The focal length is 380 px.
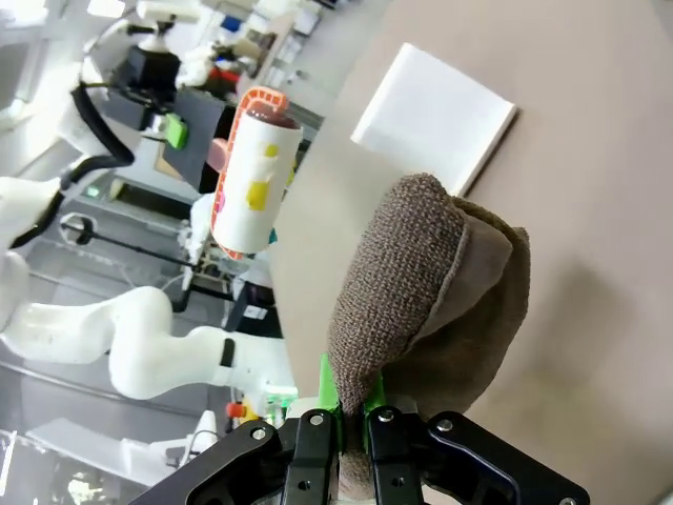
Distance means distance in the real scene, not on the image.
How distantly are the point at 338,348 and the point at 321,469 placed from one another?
37 millimetres

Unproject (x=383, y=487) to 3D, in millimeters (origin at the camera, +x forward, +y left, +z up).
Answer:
(74, -12, -49)

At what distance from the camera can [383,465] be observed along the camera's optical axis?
81 mm

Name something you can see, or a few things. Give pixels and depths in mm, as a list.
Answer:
- cloth (431, 284): 98 mm

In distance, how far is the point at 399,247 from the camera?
0.323 feet

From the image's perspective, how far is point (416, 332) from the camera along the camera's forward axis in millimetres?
103

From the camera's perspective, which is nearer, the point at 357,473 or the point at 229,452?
the point at 229,452

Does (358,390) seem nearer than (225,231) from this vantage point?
Yes

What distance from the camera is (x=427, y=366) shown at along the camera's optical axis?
0.132 metres

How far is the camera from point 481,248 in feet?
0.336

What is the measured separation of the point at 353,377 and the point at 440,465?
3.5cm

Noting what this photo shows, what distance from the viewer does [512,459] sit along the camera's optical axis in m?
0.074

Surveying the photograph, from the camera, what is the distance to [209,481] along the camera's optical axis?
0.249 ft

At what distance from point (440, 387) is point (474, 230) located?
0.064 meters

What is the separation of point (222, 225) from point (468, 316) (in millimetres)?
195

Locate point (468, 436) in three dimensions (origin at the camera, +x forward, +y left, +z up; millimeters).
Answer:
(85, -35, -43)

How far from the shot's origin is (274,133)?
0.241 meters

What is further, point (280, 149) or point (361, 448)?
point (280, 149)
